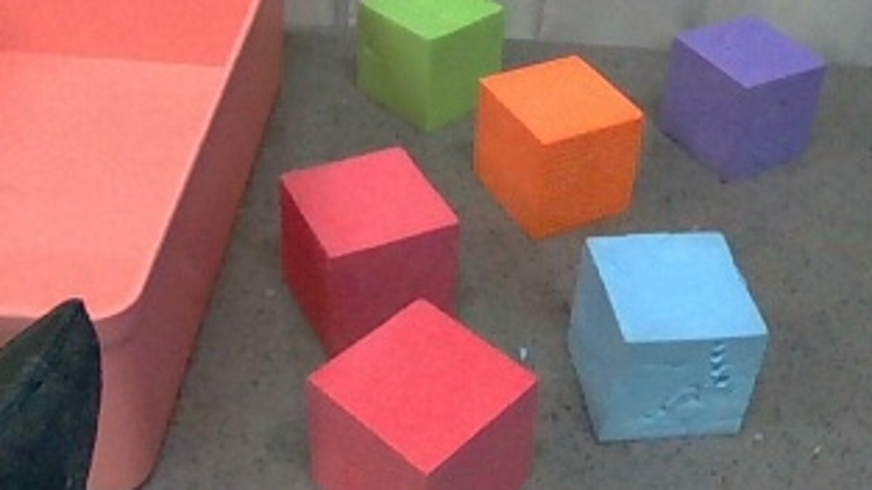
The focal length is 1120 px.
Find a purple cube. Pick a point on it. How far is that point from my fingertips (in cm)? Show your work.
Where the fingertips would meet: pixel (565, 343), depth ≈ 10.2 cm
Purple cube: pixel (742, 84), depth ≈ 57.8 cm
Ahead = object depth − fingertip depth = 57.8 − 10.2 = 47.6 cm
Right of the fingertips ≈ 14.0 cm
Down from the fingertips ≈ -4.8 cm
Straight-line distance = √(ahead² + right² + down²) = √(47.6² + 14.0² + (-4.8)²) = 49.8 cm
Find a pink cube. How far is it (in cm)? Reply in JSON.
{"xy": [419, 416], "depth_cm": 38.0}
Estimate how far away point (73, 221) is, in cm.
54.5
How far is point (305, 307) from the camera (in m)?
0.495
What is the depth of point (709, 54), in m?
0.604
